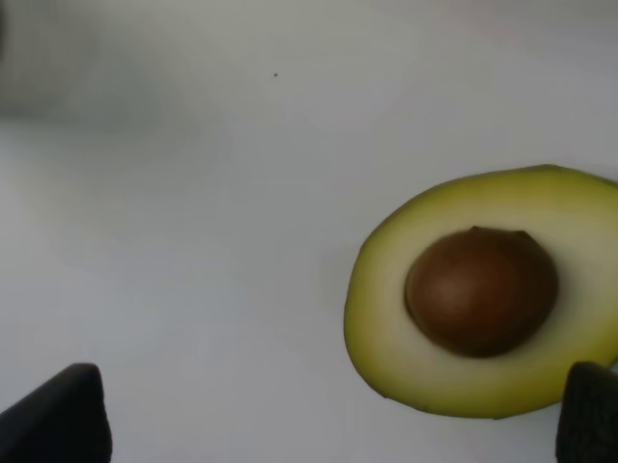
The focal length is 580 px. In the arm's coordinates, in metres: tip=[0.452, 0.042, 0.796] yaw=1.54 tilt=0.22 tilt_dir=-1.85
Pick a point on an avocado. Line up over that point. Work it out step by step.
Avocado: at (483, 294)
Spot straight below the gripper: (357, 293)
Gap right in the image ~ 0.032 m
Gap up in the image ~ 0.007 m
Image right, in the arm's axes = (cos(yaw), sin(yaw)) = (cos(1.54), sin(1.54)) = (0.031, 1.000)
Image up, in the arm's axes = (-sin(yaw), cos(yaw)) = (-1.000, 0.031)
Move = gap right * image right + gap up * image up = 0.032 * (0.031, 1.000) + 0.007 * (-1.000, 0.031) = (-0.006, 0.032) m
New position = tip + move = (0.452, 0.042) + (-0.006, 0.032) = (0.446, 0.074) m
Length of the move = sqrt((-0.006)**2 + 0.032**2) = 0.033 m
Lined up already (within 0.02 m)? 0.033 >= 0.02, so no
